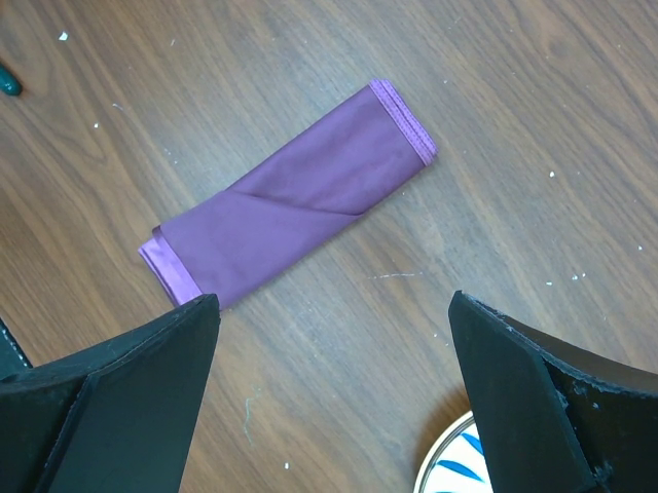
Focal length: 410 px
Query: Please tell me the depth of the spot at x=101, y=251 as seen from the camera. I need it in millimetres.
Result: 373 mm.
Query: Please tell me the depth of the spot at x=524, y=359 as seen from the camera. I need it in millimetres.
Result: 91 mm.
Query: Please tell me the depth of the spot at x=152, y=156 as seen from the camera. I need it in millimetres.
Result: 361 mm.
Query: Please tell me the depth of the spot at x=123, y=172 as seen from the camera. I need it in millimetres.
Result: 366 mm.
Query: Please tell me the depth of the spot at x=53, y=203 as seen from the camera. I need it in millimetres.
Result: 378 mm.
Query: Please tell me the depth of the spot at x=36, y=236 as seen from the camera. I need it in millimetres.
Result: 382 mm.
